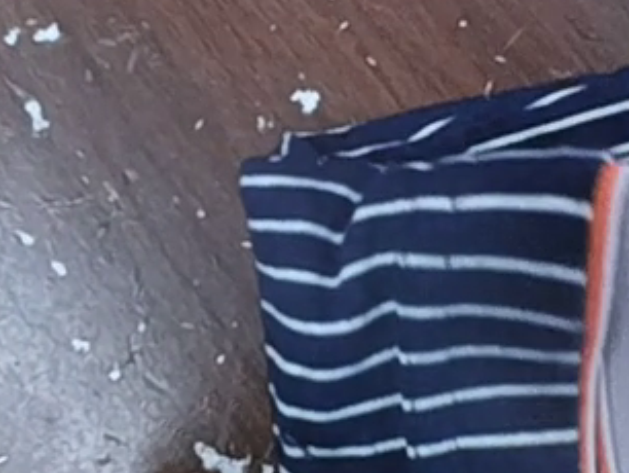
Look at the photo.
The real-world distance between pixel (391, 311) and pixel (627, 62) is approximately three inches.
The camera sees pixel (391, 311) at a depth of three inches.
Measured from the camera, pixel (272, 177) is four inches away.
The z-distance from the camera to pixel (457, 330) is three inches.
